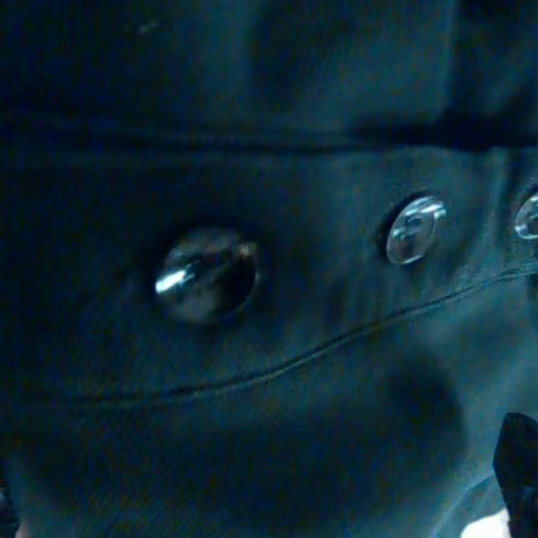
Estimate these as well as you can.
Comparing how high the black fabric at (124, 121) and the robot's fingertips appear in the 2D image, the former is higher.
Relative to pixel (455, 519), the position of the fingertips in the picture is higher.
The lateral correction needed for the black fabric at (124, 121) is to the left.
